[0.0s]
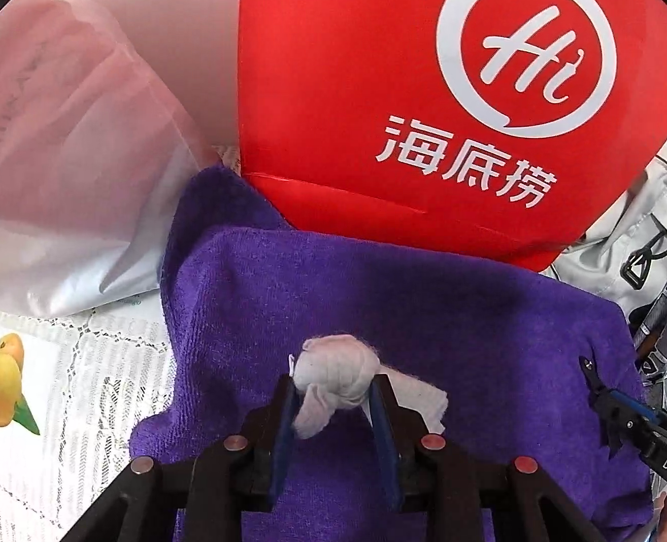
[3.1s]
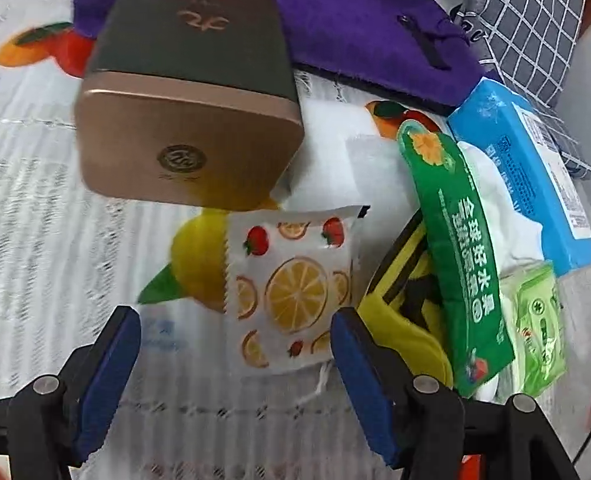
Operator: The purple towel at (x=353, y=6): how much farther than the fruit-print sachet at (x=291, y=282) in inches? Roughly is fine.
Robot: 7 inches
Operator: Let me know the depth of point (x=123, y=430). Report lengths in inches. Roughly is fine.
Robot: 4 inches
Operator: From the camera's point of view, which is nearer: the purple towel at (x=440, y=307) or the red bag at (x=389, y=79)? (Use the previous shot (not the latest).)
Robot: The red bag
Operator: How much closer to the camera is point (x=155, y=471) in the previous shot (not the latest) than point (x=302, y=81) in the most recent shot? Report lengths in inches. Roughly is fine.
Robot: 7 inches
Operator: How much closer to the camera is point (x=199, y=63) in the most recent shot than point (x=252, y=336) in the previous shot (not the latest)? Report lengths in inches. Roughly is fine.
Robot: 1 inch
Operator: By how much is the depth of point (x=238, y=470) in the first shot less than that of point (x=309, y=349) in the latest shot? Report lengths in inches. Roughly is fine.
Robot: 3 inches
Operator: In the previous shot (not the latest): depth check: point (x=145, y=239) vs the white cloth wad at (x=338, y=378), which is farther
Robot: Point (x=145, y=239)
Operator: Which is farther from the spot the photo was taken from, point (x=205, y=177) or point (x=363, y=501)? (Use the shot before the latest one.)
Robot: Point (x=205, y=177)
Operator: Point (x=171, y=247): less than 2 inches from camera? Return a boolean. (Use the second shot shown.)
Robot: False
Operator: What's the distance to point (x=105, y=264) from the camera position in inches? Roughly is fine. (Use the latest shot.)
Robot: 5 inches
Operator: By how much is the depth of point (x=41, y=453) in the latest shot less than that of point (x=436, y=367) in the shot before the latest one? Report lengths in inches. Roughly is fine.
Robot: 5 inches
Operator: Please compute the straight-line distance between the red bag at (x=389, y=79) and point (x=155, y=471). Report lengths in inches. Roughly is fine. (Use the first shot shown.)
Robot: 6 inches
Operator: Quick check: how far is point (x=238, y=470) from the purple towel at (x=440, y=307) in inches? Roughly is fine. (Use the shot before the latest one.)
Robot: 6 inches
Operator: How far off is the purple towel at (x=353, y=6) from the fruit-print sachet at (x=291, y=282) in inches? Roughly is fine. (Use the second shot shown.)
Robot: 13 inches
